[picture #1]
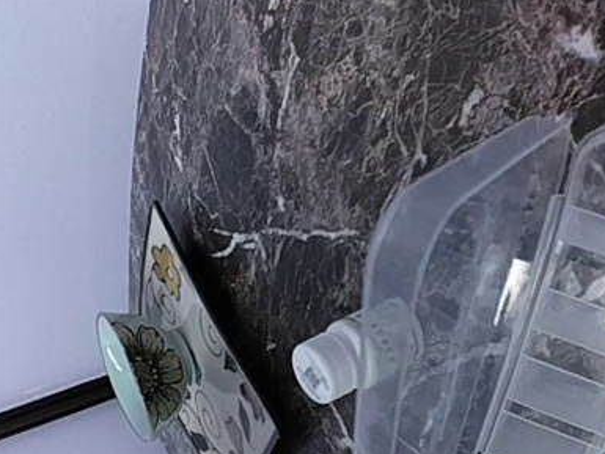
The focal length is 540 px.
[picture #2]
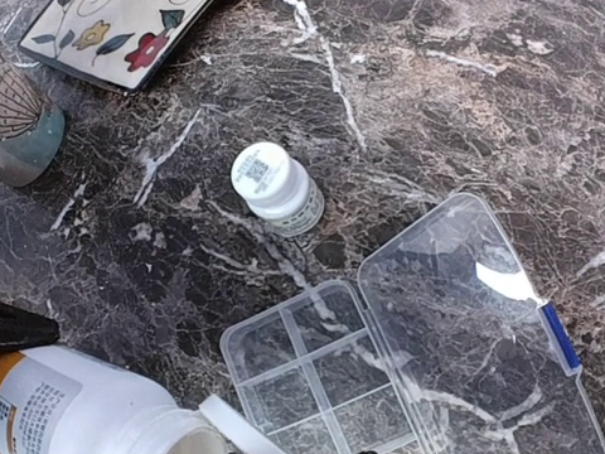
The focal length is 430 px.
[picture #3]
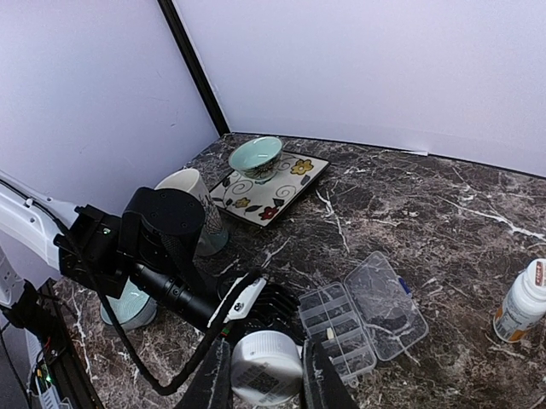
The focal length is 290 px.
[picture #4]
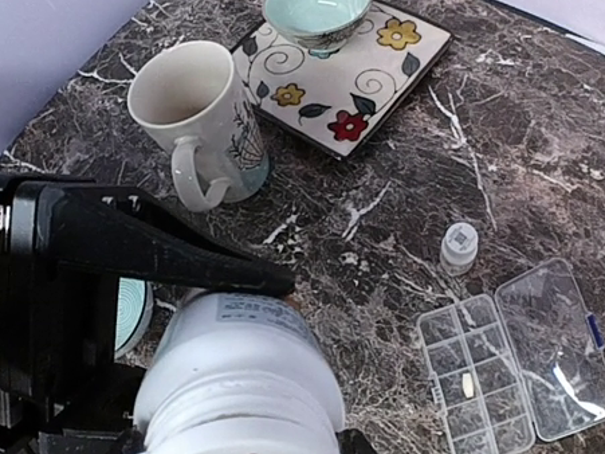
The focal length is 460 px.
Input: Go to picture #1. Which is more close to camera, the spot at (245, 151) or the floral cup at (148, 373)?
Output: spot at (245, 151)
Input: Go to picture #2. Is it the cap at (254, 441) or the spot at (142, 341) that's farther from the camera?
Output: spot at (142, 341)
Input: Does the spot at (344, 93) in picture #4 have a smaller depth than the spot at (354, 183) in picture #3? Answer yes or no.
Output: Yes.
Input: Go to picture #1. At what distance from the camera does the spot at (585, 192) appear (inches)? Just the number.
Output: 5.5
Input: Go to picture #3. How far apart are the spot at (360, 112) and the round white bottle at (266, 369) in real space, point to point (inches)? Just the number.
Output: 24.2
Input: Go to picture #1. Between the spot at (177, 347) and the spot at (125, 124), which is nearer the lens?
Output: spot at (177, 347)
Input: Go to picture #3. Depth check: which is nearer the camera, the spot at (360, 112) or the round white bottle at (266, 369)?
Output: round white bottle at (266, 369)
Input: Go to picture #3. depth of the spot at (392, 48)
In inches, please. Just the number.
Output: 17.9
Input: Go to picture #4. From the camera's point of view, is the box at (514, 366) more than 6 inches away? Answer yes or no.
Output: Yes.
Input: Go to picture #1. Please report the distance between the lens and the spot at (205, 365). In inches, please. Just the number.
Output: 16.9
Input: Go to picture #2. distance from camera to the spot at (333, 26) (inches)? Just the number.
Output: 9.9
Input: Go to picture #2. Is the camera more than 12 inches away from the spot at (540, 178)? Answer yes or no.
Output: No.
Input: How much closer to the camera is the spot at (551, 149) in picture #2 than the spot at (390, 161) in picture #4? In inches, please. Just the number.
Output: 9.3
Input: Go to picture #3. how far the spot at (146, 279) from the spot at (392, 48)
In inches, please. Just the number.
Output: 21.3
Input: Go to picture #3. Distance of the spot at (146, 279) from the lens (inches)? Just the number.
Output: 10.7
